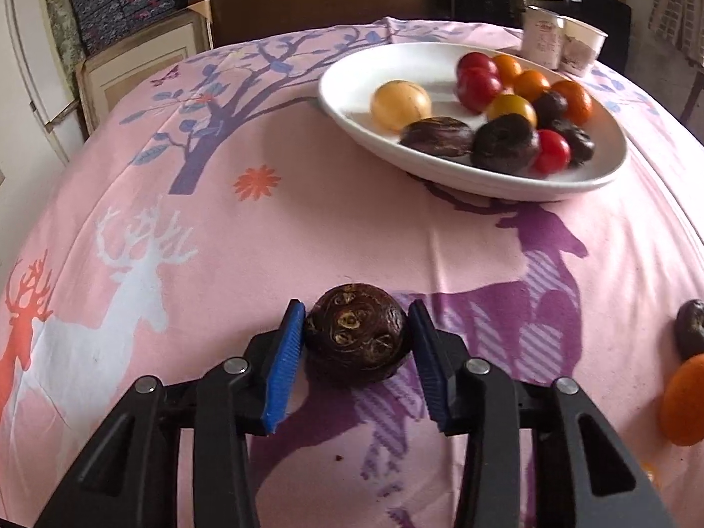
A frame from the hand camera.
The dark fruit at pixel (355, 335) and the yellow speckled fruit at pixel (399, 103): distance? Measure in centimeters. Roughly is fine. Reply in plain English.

A straight line from the dark fruit at pixel (355, 335) to the yellow speckled fruit at pixel (399, 103) would be 15 centimeters long.

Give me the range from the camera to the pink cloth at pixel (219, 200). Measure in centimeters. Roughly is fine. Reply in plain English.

From the lens, the pink cloth at pixel (219, 200) is about 19 centimeters away.

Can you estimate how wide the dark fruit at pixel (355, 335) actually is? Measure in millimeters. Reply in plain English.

In reality, the dark fruit at pixel (355, 335) is 37 millimeters wide.

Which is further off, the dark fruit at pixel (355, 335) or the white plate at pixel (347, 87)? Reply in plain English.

When the dark fruit at pixel (355, 335) and the white plate at pixel (347, 87) are compared by camera distance, the farther is the white plate.

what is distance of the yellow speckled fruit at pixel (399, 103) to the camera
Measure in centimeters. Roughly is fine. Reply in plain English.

From the viewpoint of this photo, the yellow speckled fruit at pixel (399, 103) is 19 centimeters away.

